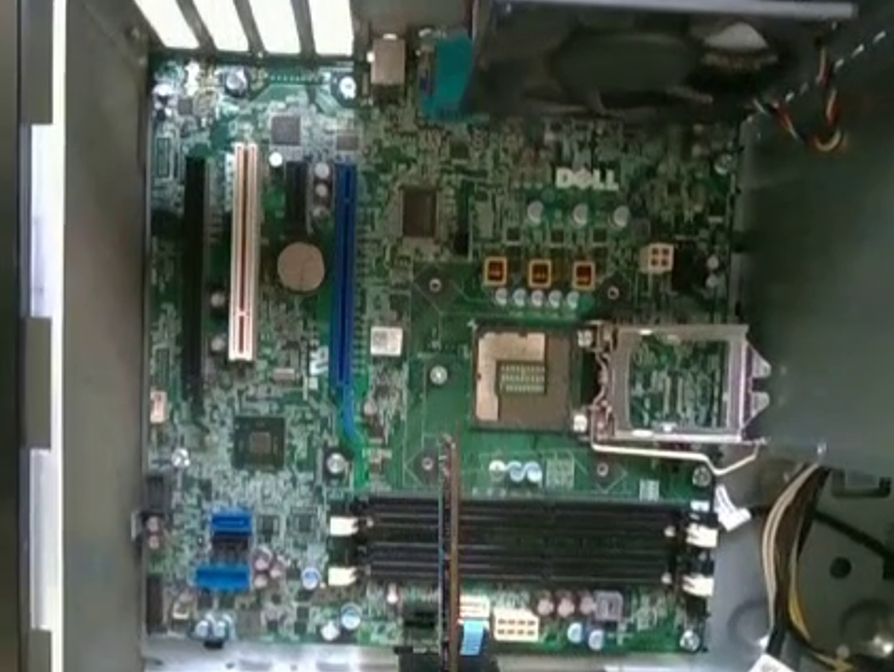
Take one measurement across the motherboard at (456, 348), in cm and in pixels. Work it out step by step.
True span ≈ 24.7 cm
Opposite edges: (148, 342), (750, 355)
Span in the image = sqrt((750 - 148)^2 + (355 - 342)^2) = 602 px
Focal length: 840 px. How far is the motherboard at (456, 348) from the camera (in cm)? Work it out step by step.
Depth = focal length * true span / span in the image = 840 * 24.7 / 602 = 34.5 cm
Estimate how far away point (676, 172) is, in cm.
35.0
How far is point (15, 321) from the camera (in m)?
0.20
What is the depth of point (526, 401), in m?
0.36
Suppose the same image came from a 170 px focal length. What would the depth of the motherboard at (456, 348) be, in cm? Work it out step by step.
Depth = focal length * true span / span in the image = 170 * 24.7 / 602 = 7.0 cm
